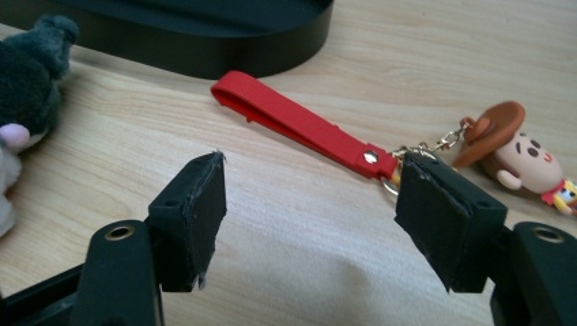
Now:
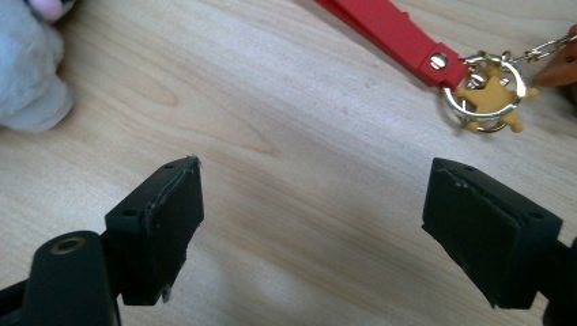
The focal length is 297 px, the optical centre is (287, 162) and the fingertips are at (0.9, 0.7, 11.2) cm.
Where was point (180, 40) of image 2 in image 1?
[139, 160]
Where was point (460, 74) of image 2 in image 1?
[391, 164]
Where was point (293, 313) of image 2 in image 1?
out of view
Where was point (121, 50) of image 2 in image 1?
[80, 173]
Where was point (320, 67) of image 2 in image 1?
[270, 172]
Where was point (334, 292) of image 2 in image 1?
out of view
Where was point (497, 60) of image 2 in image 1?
[417, 151]
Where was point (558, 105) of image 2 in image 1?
[481, 182]
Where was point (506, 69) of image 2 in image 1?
[427, 157]
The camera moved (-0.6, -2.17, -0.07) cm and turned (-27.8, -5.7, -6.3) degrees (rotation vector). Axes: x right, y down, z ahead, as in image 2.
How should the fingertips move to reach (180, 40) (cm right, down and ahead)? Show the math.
In image 1: (139, 160)
Lens distortion: small
With the camera's turn undone = (139, 160) rotated by (27.8, 5.7, 6.3) degrees = (166, -11)
Disparity in y = -11 - 40 = -51 px
Pixels from centre = -11 - 162 = -173 px
Depth = (focal length * move down - pixels from centre * move ahead) / disparity = (297 * (-2.17) - (-173) * (-0.07)) / (-51) = (-644.49 - 12.11) / (-51) = -656.6 / (-51) = 12.9 cm
Right of the camera = (x - centre x) * depth / focal length = (180 - 287) * 12.9 / 297 = -4.6 cm
Down from the camera = (y - centre y) * depth / focal length = (40 - 162) * 12.9 / 297 = -5.3 cm
From the fingertips = (right, down, depth) - fingertips = (-4.6, -5.3, 12.9) - (0.9, 0.7, 11.2) = (-5.5, -6.0, 1.7) cm
Between the fingers? no
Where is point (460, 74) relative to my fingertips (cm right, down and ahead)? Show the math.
In image 1: (391, 164)
Lens distortion: small
With the camera's turn undone = (391, 164) rotated by (27.8, 5.7, 6.3) degrees = (449, 21)
Disparity in y = 21 - 74 = -53 px
Pixels from centre = 21 - 162 = -141 px
Depth = (focal length * move down - pixels from centre * move ahead) / disparity = (297 * (-2.17) - (-141) * (-0.07)) / (-53) = (-644.49 - 9.87) / (-53) = -654.36 / (-53) = 12.3 cm
Right of the camera = (x - centre x) * depth / focal length = (460 - 287) * 12.3 / 297 = 7.2 cm
Down from the camera = (y - centre y) * depth / focal length = (74 - 162) * 12.3 / 297 = -3.6 cm
From the fingertips = (right, down, depth) - fingertips = (7.2, -3.6, 12.3) - (0.9, 0.7, 11.2) = (6.3, -4.3, 1.1) cm
Between the fingers? no
